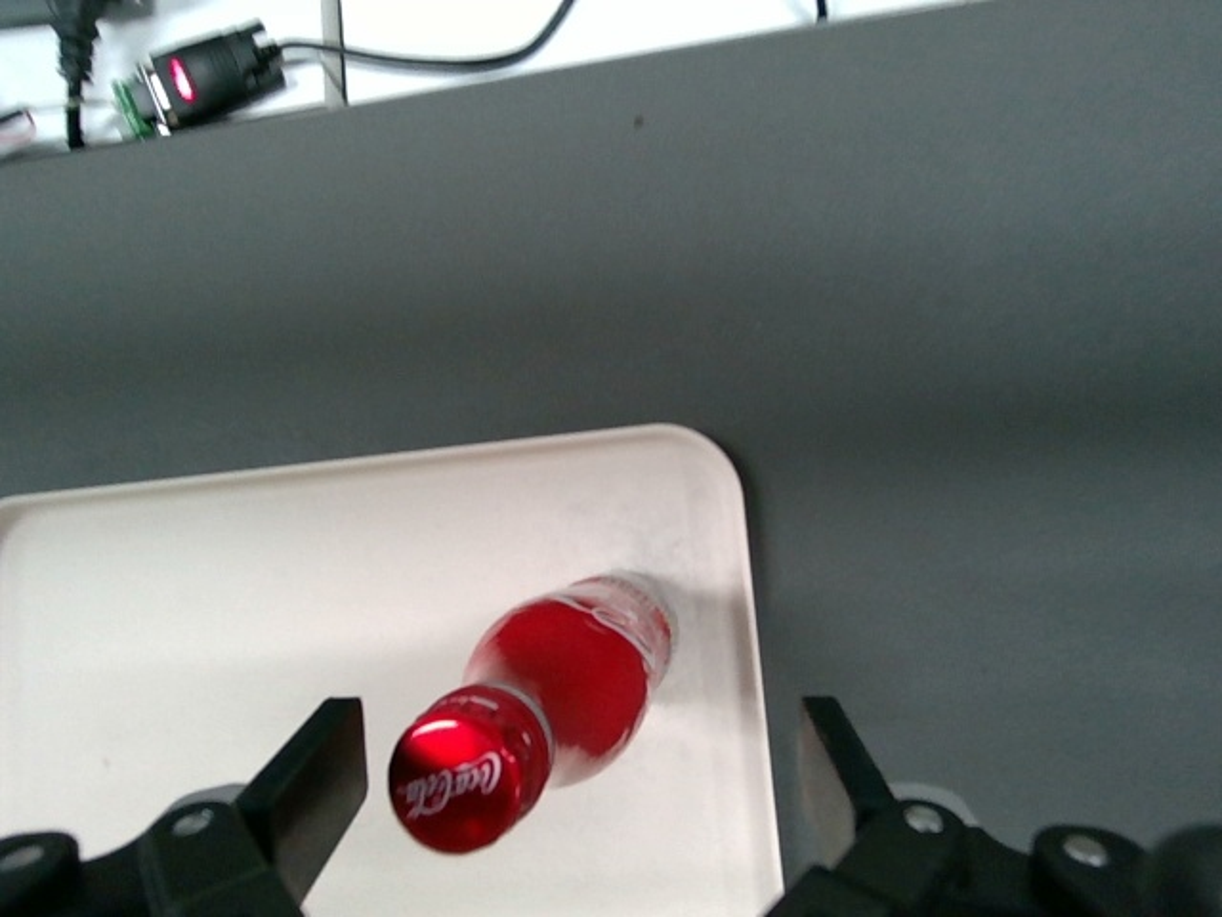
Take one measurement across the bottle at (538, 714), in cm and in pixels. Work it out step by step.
Physical span ~ 4.5 cm
Endpoints: (470, 658), (603, 767)
Span in the image = sqrt((603 - 470)**2 + (767 - 658)**2) = 172 px
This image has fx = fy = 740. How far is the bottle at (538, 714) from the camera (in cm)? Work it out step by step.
Distance = focal length * physical span / span in the image = 740 * 4.5 / 172 = 19.4 cm
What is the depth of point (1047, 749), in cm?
29.0
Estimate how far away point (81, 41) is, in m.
0.374
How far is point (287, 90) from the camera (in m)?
0.376
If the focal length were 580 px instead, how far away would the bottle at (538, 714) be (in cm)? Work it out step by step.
Distance = focal length * physical span / span in the image = 580 * 4.5 / 172 = 15.2 cm
